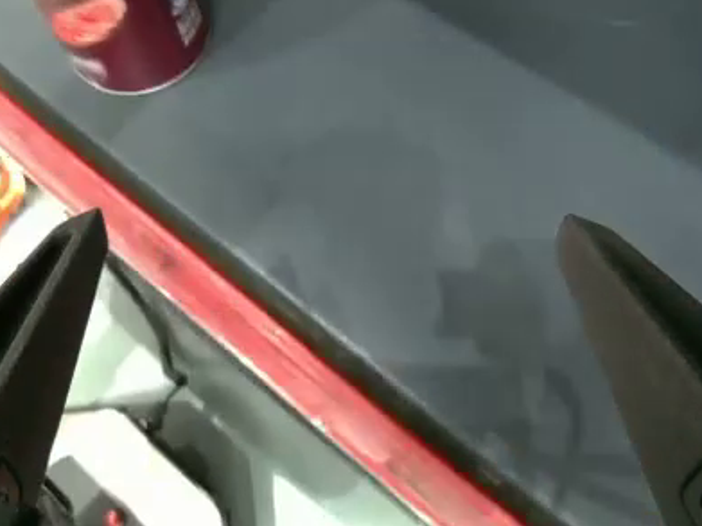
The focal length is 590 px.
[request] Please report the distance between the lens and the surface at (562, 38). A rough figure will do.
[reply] approx. 28 cm
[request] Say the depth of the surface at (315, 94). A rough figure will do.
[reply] approx. 27 cm
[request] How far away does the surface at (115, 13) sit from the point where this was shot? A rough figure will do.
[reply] approx. 22 cm
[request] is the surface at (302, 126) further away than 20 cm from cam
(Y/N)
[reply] Y
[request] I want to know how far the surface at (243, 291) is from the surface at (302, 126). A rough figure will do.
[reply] approx. 8 cm
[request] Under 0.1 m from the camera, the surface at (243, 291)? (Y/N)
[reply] N
